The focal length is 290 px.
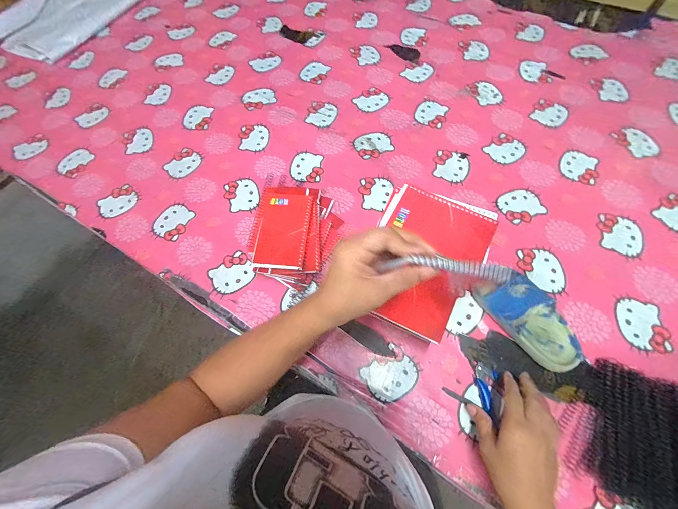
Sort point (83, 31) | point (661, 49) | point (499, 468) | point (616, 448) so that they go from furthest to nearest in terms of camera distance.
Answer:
point (83, 31), point (661, 49), point (616, 448), point (499, 468)

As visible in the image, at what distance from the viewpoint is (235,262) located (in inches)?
20.78

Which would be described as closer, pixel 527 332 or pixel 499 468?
pixel 499 468

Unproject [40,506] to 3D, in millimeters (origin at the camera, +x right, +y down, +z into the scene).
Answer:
(-153, 128, 146)

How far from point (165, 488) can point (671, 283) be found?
0.722 metres

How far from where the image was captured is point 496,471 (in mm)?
320

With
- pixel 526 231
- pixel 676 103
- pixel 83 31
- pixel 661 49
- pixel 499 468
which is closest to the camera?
pixel 499 468

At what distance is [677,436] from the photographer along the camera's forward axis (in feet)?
1.168

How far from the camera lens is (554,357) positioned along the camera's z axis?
41.8 cm

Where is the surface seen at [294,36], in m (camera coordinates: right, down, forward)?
(-0.127, -0.621, 0.816)

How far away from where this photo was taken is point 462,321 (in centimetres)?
46.3

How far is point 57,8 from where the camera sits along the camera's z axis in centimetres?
85.7

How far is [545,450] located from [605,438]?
0.447ft

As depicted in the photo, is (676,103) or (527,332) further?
(676,103)

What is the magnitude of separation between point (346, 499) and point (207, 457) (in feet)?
0.311

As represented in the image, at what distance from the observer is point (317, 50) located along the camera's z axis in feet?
2.566

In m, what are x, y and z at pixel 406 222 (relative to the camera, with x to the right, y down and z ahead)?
(0.091, -0.043, 0.387)

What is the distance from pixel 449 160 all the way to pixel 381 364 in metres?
0.430

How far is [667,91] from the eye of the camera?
25.58 inches

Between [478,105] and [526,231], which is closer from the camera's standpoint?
[526,231]

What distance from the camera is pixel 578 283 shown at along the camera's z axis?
477mm

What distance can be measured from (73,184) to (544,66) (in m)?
1.131

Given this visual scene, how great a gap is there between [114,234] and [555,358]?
0.792 m
